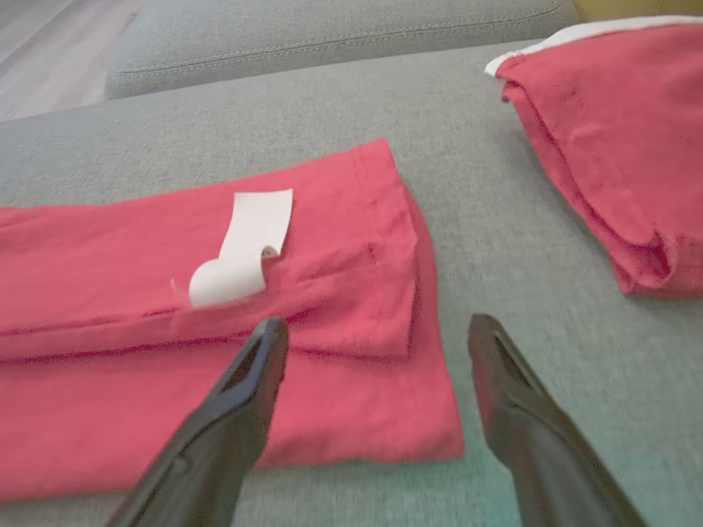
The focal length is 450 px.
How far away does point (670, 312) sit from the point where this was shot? 15.2 centimeters.
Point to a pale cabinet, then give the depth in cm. I can't tell, because I don't see any pale cabinet.
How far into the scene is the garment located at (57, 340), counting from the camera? 15.6 centimeters.
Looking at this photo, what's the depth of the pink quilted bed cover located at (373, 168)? I can't see the pink quilted bed cover here.
